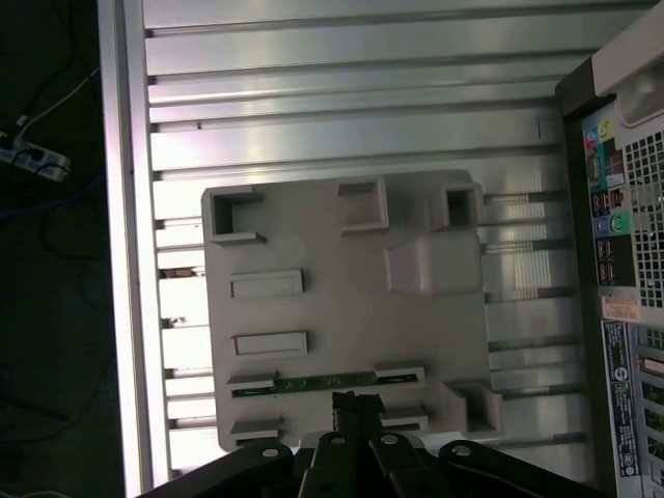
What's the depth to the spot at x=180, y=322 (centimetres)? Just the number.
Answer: 33.1
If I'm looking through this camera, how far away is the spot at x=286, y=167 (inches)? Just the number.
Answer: 13.2
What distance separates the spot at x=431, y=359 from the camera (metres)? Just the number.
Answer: 0.324
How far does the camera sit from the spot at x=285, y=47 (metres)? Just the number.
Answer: 0.339
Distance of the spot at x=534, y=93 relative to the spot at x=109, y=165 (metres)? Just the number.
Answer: 0.355
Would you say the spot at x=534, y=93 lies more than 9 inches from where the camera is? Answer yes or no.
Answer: yes
